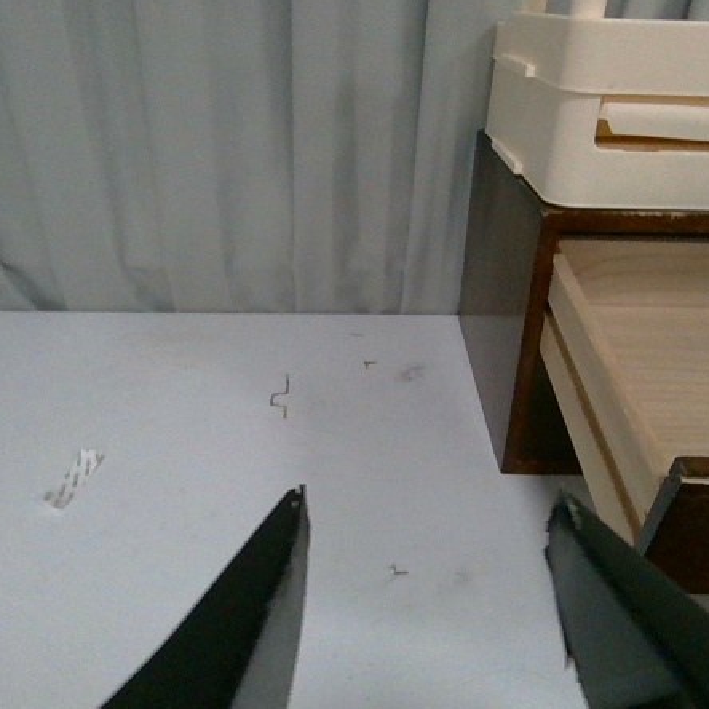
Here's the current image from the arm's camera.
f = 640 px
Only counting the approach direction, the drawer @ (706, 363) is forward of the fingertip plane by 266 millimeters.
Measured left/right from the fingertips, the drawer sits 211 millimeters right.
